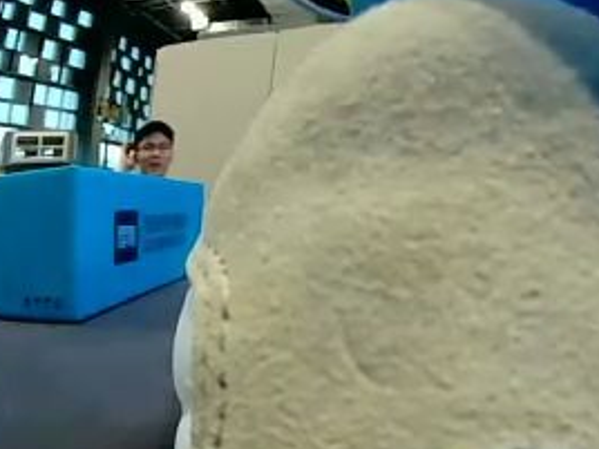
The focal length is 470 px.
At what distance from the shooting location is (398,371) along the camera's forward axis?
5.0 cm

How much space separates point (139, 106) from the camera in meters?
6.03

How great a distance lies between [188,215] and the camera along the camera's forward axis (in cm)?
68.9

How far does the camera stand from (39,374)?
10.68 inches

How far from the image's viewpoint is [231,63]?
2.60m

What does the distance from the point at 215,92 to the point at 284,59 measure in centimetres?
42.3

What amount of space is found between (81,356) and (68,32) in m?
6.54

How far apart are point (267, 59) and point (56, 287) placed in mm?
2373

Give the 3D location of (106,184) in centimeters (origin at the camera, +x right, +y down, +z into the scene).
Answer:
(-19.8, -4.7, 45.4)

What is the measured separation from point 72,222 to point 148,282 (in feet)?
0.57

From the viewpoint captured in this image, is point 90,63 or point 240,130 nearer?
point 240,130

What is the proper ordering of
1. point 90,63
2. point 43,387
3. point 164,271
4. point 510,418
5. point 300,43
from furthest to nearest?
point 90,63, point 300,43, point 164,271, point 43,387, point 510,418

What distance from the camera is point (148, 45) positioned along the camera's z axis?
6.24m

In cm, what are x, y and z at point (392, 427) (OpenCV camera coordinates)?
(1.0, 2.2, 4.8)

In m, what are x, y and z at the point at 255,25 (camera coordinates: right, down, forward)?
(-0.716, -2.682, 6.021)

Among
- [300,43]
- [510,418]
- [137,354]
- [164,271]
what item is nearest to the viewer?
[510,418]

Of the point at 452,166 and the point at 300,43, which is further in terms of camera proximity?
the point at 300,43

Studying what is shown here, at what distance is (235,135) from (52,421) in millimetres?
2482

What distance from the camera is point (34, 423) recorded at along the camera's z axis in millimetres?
202

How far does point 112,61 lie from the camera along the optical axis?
234.21 inches

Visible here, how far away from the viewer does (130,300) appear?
1.664 ft

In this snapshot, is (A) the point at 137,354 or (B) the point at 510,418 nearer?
(B) the point at 510,418

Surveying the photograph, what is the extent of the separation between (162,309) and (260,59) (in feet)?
7.67
